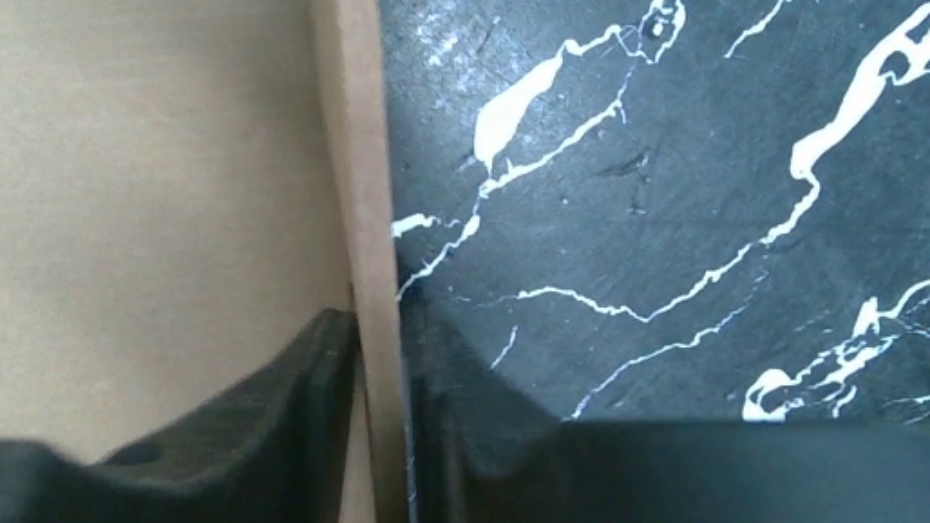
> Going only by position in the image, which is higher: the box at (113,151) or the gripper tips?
The box at (113,151)
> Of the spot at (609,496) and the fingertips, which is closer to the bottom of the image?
The spot at (609,496)
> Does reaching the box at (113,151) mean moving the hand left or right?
Left
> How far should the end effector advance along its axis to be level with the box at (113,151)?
About 19mm
